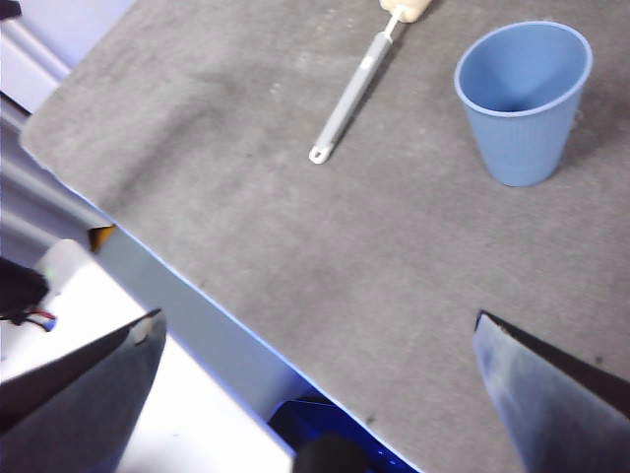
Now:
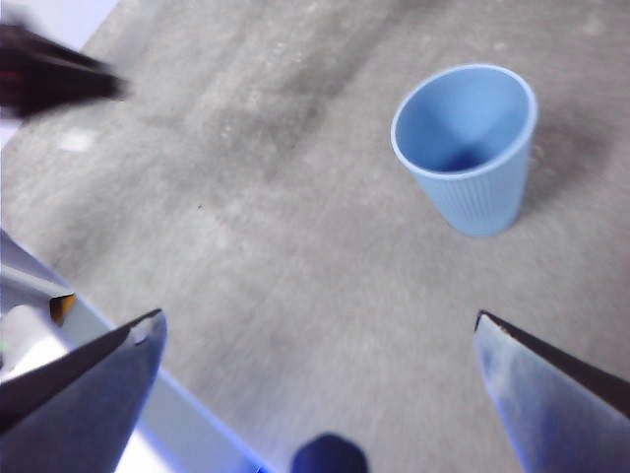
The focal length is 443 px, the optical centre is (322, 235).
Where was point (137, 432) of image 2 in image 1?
[183, 349]
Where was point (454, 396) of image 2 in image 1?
hidden
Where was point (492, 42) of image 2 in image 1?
[540, 17]
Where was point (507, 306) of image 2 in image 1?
[541, 247]
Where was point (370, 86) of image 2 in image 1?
[419, 51]
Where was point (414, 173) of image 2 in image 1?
[472, 110]
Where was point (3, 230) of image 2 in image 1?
[49, 170]
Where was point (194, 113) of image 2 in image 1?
[243, 71]
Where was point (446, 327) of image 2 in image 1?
[482, 264]
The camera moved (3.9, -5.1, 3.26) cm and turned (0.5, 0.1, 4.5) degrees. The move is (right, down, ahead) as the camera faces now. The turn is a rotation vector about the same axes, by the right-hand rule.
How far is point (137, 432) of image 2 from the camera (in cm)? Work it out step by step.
Same point in image 1: (183, 349)
Lens distortion: small
With the camera's turn undone = (183, 349) rotated by (-0.5, -0.1, -4.5) degrees = (191, 364)
Disparity in y = 364 − 432 = -68 px
Pixels from centre = 364 − 235 = 129 px
Depth = (focal length × move down − pixels from centre × move ahead) ÷ disparity = (443 × (-5.1) − 129 × 3.26) ÷ (-68) = (-2259.3 − 420.54) ÷ (-68) = -2679.84 ÷ (-68) = 39.4 cm
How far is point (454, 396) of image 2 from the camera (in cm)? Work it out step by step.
Same point in image 1: hidden, so can't triangulate
Depth ≈ 30.1 cm
